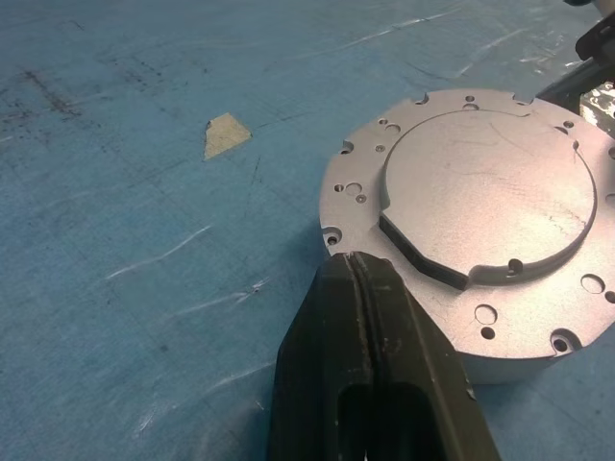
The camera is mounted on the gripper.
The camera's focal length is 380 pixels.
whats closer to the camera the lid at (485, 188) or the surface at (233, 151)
lid at (485, 188)

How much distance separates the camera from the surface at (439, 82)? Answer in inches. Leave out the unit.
9.5

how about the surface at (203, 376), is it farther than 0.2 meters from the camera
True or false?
false

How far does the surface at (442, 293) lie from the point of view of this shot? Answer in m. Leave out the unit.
0.098

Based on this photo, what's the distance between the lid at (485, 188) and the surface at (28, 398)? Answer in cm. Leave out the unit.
14.0

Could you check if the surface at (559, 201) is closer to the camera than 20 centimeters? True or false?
true

